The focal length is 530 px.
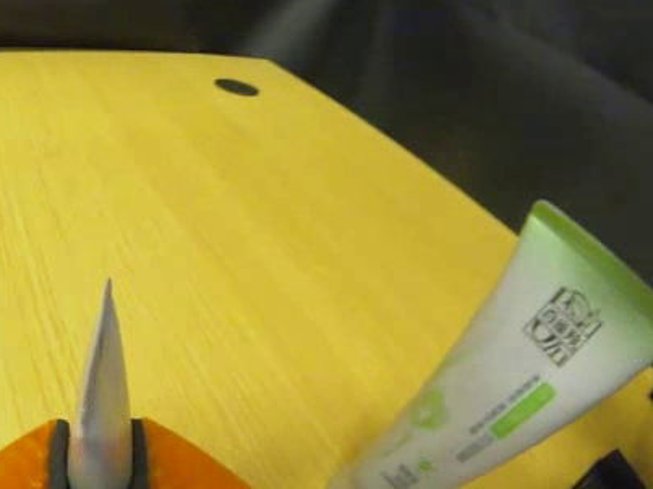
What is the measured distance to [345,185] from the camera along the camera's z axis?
0.44m

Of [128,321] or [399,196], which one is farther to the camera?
[399,196]

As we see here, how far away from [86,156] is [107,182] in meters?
0.04

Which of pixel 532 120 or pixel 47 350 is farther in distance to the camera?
pixel 532 120

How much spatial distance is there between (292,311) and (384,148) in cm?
33.0

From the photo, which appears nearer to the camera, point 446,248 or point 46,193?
point 46,193

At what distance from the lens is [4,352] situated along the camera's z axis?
0.577ft

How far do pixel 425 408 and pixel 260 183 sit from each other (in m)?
0.26

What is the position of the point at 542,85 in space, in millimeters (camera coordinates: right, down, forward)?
(369, -263, 749)

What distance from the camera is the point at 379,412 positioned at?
9.60 inches

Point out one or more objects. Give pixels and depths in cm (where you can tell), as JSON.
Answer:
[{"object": "wooden table", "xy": [76, 156], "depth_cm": 32.2}, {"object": "thin tube", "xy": [102, 399]}]

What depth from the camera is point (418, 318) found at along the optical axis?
31.9 centimetres

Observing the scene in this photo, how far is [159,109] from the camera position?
0.44 m

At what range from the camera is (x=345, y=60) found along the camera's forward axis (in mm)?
813

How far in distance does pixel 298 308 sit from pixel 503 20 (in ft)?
2.13

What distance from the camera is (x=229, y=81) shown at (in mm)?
572

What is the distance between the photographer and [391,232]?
39.8 centimetres

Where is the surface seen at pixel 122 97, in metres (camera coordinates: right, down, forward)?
(-0.181, -0.155, 0.432)
